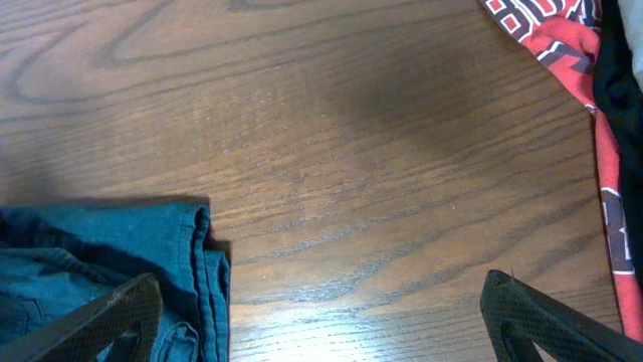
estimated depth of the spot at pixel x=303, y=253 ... 23.2 centimeters.
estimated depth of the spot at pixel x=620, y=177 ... 18.5 centimeters.
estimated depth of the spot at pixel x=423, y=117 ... 22.5 centimeters.
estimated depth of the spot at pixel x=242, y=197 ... 24.8 centimeters.
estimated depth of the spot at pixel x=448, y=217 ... 21.4 centimeters.
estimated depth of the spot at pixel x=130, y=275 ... 25.6 centimeters.
